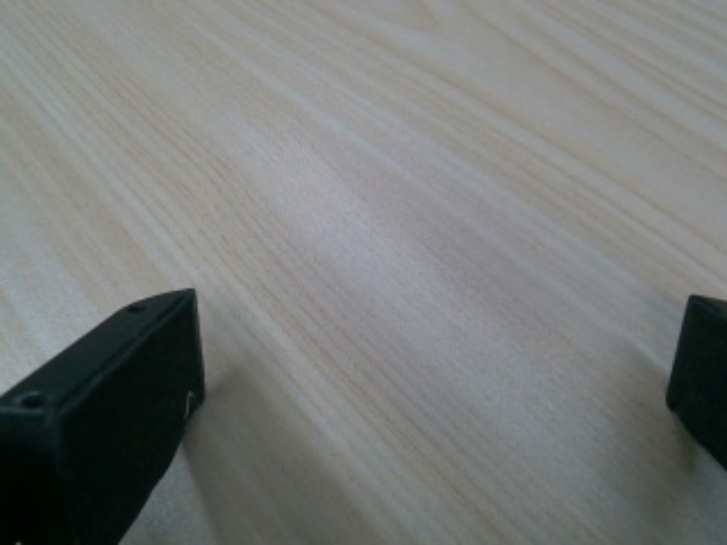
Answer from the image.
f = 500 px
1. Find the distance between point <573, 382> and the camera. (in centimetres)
9.6 cm
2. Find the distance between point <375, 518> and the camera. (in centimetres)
8.7 cm
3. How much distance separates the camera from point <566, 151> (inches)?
4.8 in
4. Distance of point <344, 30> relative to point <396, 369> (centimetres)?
10.4 cm
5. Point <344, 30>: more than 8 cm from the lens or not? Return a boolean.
true
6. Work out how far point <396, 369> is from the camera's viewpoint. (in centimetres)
9.9 cm
